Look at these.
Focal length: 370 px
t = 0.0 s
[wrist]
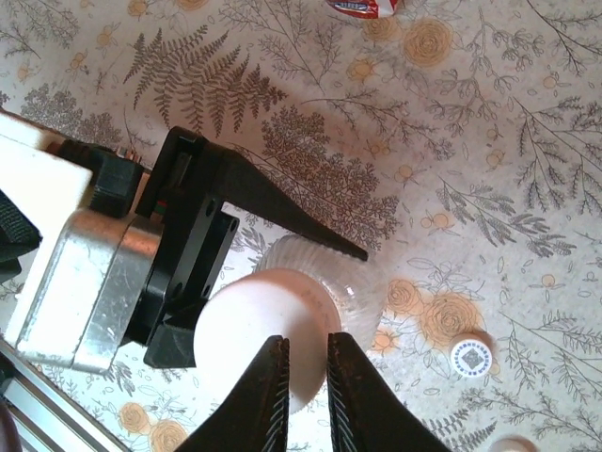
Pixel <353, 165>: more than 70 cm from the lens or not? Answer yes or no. no
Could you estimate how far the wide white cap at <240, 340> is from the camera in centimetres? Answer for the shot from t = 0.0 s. 10.0 cm
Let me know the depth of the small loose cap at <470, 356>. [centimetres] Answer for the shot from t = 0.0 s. 26.8 cm
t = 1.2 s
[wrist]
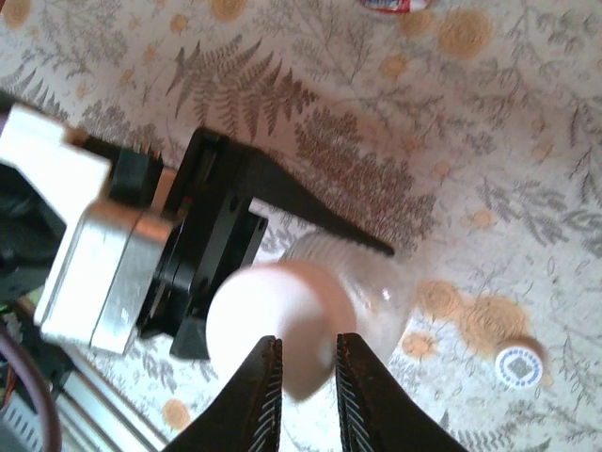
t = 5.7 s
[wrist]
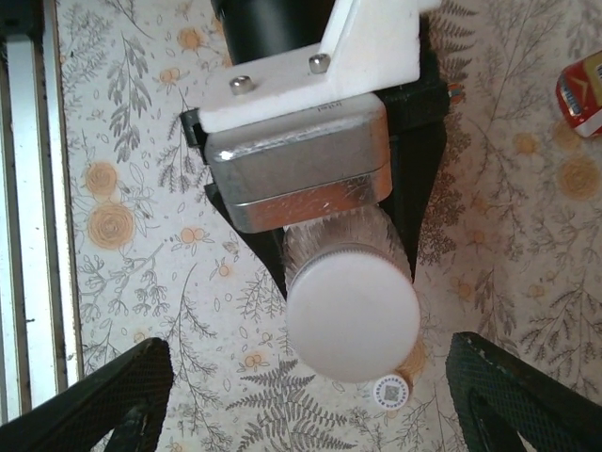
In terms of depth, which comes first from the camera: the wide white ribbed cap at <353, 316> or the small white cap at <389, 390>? the wide white ribbed cap
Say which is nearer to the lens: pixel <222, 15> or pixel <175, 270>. pixel <222, 15>
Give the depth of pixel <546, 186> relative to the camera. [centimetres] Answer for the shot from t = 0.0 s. 27.2 cm
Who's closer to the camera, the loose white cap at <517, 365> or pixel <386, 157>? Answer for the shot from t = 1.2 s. the loose white cap at <517, 365>
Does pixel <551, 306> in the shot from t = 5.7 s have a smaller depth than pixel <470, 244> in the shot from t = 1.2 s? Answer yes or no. no
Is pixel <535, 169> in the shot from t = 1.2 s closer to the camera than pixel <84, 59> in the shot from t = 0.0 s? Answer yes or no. yes
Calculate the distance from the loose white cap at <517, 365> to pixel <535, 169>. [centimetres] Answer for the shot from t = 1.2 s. 13.8 cm
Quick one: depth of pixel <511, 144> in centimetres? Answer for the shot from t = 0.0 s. 27.7 cm
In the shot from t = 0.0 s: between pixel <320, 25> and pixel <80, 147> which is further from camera pixel <320, 25>
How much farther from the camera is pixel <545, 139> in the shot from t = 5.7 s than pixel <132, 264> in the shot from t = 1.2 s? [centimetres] 21.7 cm
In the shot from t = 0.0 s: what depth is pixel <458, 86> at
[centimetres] 28.5 cm
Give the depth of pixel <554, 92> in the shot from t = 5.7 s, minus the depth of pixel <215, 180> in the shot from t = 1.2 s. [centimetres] 16.0 cm
